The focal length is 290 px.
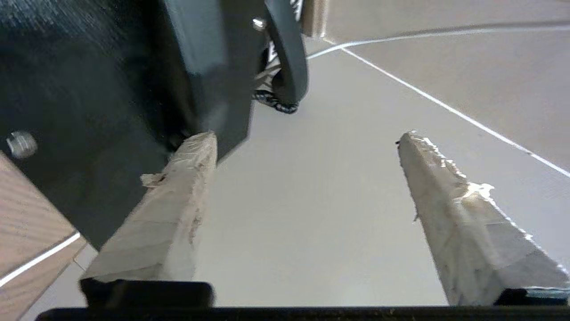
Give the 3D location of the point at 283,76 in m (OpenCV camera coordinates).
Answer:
(-0.006, -0.118, 0.397)

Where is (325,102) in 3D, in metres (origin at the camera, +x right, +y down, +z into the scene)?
(0.072, -0.110, 0.533)

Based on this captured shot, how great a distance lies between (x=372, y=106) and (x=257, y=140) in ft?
0.697

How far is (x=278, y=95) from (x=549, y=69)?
1.125 ft

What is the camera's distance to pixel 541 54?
330 mm

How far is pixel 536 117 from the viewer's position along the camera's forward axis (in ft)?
1.298

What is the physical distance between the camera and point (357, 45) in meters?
0.451

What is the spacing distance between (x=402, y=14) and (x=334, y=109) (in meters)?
0.196

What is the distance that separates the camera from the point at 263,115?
1.710ft

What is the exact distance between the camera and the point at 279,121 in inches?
20.39

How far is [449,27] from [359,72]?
0.168 meters

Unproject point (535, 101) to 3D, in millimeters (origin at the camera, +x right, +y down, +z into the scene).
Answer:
(336, -82, 381)

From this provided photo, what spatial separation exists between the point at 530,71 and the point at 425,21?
5.75 inches

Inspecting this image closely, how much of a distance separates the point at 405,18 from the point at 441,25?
0.045 metres

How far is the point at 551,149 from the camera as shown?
0.419m

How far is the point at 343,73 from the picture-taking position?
20.40 inches

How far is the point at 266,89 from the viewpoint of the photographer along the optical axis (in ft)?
1.393

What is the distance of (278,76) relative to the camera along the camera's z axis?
1.317 feet
